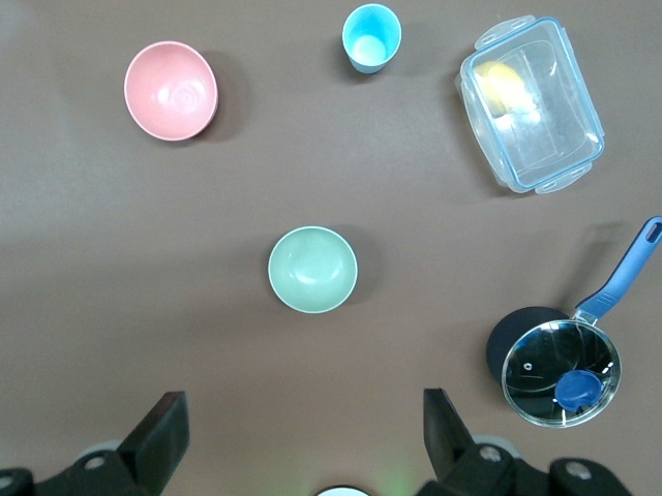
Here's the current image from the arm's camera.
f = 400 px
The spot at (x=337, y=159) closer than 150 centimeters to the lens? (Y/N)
Y
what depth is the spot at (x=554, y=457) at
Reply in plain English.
Measured from the camera, the spot at (x=554, y=457) is 70.9 centimeters away.
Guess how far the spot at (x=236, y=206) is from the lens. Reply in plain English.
The scene depth at the spot at (x=236, y=206) is 65.3 centimeters.
